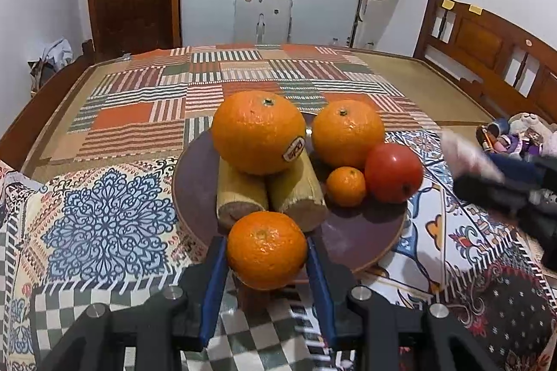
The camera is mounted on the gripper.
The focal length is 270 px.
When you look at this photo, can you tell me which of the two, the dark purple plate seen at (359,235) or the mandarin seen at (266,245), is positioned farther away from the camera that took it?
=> dark purple plate
